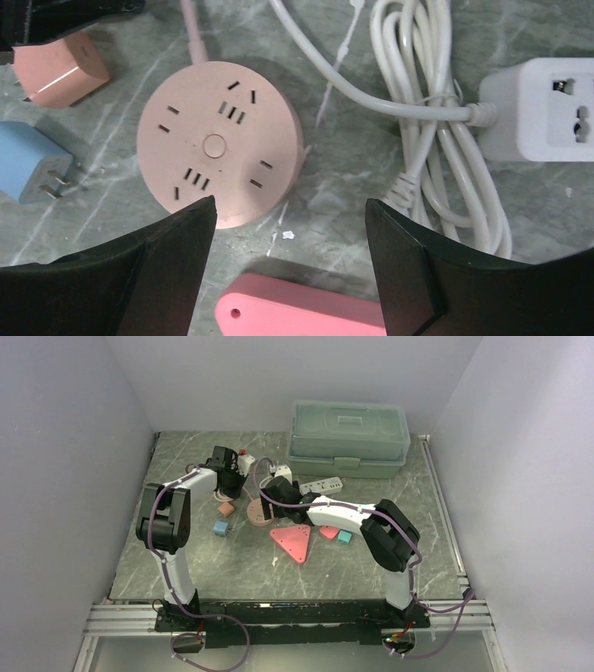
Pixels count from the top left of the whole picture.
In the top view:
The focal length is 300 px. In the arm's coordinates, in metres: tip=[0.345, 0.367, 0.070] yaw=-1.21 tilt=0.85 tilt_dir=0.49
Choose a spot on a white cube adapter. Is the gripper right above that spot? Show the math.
White cube adapter: at (539, 108)
Where the gripper would land: (306, 191)
Gap right in the picture ≈ 0.117 m
Gap up in the picture ≈ 0.046 m
Picture right, in the arm's axes = (cos(yaw), sin(yaw)) = (cos(-1.21), sin(-1.21)) = (0.353, -0.936)
Picture up, in the arm's axes = (-sin(yaw), cos(yaw)) = (0.936, 0.353)
Move = gap right · picture right + gap up · picture up = 0.117 · (0.353, -0.936) + 0.046 · (0.936, 0.353) = (0.084, -0.093) m
Goal = tip + move = (0.345, 0.367) + (0.084, -0.093) = (0.429, 0.274) m
Length of the move = √(0.084² + (-0.093)²) = 0.125 m
Lined up (within 0.02 m)? 0.125 ≥ 0.02, so no
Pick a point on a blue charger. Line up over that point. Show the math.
Blue charger: at (31, 168)
Where the gripper would land: (306, 191)
Gap right in the picture ≈ -0.178 m
Gap up in the picture ≈ 0.017 m
Picture right, in the arm's axes = (cos(yaw), sin(yaw)) = (cos(-1.21), sin(-1.21)) = (0.353, -0.936)
Picture up, in the arm's axes = (-sin(yaw), cos(yaw)) = (0.936, 0.353)
Move = gap right · picture right + gap up · picture up = -0.178 · (0.353, -0.936) + 0.017 · (0.936, 0.353) = (-0.047, 0.173) m
Goal = tip + move = (0.345, 0.367) + (-0.047, 0.173) = (0.298, 0.540) m
Length of the move = √((-0.047)² + 0.173²) = 0.179 m
Already lined up (within 0.02 m)? 0.179 ≥ 0.02, so no
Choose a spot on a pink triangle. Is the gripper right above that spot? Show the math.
Pink triangle: at (301, 311)
Where the gripper would land: (306, 191)
Gap right in the picture ≈ 0.002 m
Gap up in the picture ≈ -0.067 m
Picture right, in the arm's axes = (cos(yaw), sin(yaw)) = (cos(-1.21), sin(-1.21)) = (0.353, -0.936)
Picture up, in the arm's axes = (-sin(yaw), cos(yaw)) = (0.936, 0.353)
Move = gap right · picture right + gap up · picture up = 0.002 · (0.353, -0.936) + (-0.067) · (0.936, 0.353) = (-0.062, -0.026) m
Goal = tip + move = (0.345, 0.367) + (-0.062, -0.026) = (0.283, 0.341) m
Length of the move = √((-0.062)² + (-0.026)²) = 0.067 m
Lined up (within 0.02 m)? 0.067 ≥ 0.02, so no
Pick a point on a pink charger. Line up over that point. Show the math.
Pink charger: at (59, 66)
Where the gripper would land: (306, 191)
Gap right in the picture ≈ -0.154 m
Gap up in the picture ≈ 0.082 m
Picture right, in the arm's axes = (cos(yaw), sin(yaw)) = (cos(-1.21), sin(-1.21)) = (0.353, -0.936)
Picture up, in the arm's axes = (-sin(yaw), cos(yaw)) = (0.936, 0.353)
Move = gap right · picture right + gap up · picture up = -0.154 · (0.353, -0.936) + 0.082 · (0.936, 0.353) = (0.022, 0.173) m
Goal = tip + move = (0.345, 0.367) + (0.022, 0.173) = (0.367, 0.540) m
Length of the move = √(0.022² + 0.173²) = 0.174 m
Already lined up (within 0.02 m)? 0.174 ≥ 0.02, so no
